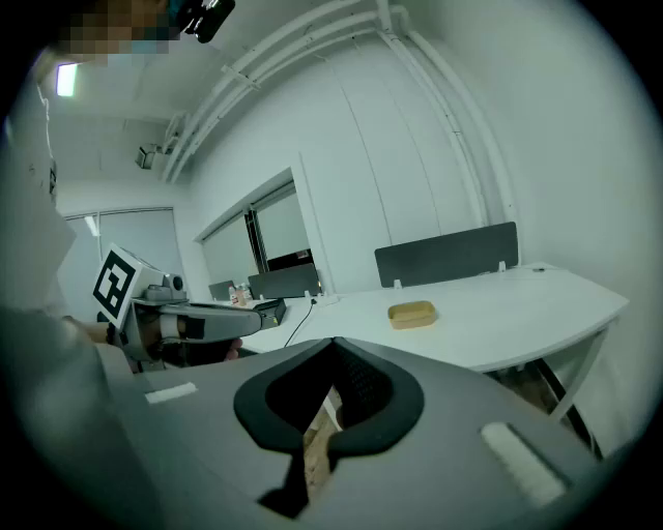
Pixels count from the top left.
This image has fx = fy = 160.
(1) Which is closer to where the photo was taken from, the spot at pixel (328, 154) or the spot at pixel (305, 243)?
Solution: spot at pixel (328, 154)
(2) Please report how much more distance separates the camera from the spot at pixel (306, 206) than from the spot at pixel (371, 199). Report lengths in centimeters. Number only.
Solution: 16.6
(3) how far away is the spot at pixel (404, 304) from the camera in this shot
Report lengths in centimeters. Number only.
Solution: 57.2
(4) How much farther from the camera is the spot at pixel (203, 183) than the spot at pixel (281, 188)? Report lengths in centimeters. Number only.
Solution: 38.0
(5) Say how far the spot at pixel (305, 243) is from the spot at pixel (328, 154). Report lengths in centimeters. Number only.
Solution: 74.4
